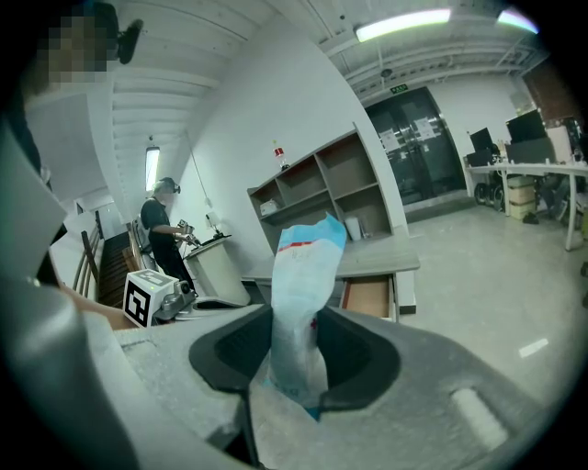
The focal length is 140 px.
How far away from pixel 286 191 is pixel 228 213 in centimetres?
92.7

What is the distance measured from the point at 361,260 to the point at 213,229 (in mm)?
1853

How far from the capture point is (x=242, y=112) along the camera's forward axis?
3.178 feet

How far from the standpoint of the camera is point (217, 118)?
1.144 metres

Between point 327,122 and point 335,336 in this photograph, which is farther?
point 327,122

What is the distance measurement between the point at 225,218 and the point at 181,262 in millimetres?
724

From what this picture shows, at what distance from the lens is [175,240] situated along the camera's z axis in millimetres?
1187

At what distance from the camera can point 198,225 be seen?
206.6cm

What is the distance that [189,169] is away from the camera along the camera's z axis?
5.734ft

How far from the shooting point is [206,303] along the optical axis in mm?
195

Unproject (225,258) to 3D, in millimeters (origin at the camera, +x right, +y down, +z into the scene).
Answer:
(-713, 226, 1318)

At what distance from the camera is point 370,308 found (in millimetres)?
462

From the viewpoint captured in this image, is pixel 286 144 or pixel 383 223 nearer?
pixel 383 223

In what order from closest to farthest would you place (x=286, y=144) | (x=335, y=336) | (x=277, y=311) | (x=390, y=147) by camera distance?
(x=335, y=336) < (x=277, y=311) < (x=286, y=144) < (x=390, y=147)

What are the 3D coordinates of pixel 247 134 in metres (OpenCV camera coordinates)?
(-0.420, -0.895, 1.021)

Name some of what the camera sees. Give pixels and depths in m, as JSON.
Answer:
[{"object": "small packet", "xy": [303, 275], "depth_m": 0.091}]

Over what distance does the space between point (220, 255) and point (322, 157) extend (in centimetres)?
123.6

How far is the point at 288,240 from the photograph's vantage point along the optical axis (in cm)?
10.2
